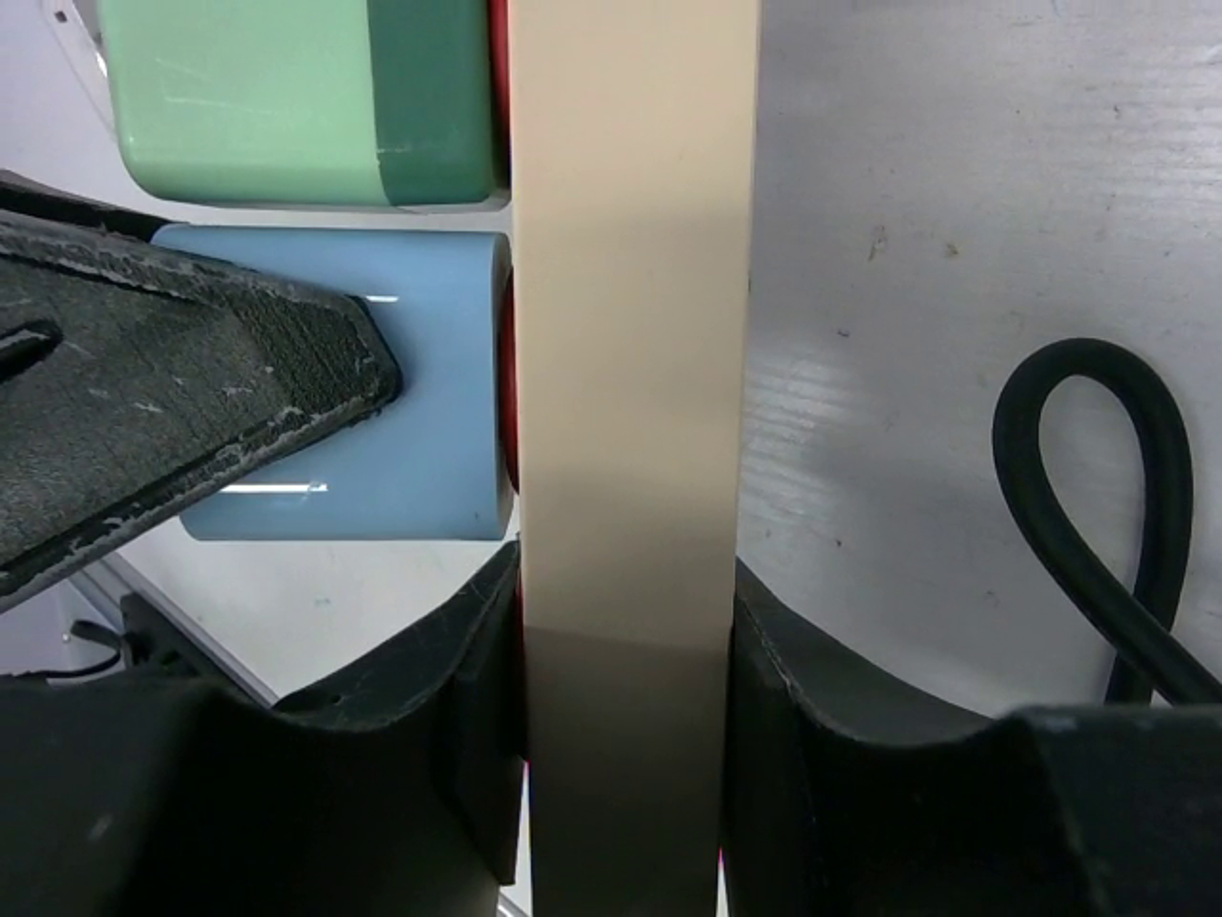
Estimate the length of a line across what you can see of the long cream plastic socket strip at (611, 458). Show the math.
Physical size ~ 2.8 cm
Edges: (522, 458), (737, 458)
Size in pixels = 737 - 522 = 215 px
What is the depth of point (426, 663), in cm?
8.6
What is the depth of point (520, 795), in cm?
11.9
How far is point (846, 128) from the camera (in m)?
0.15
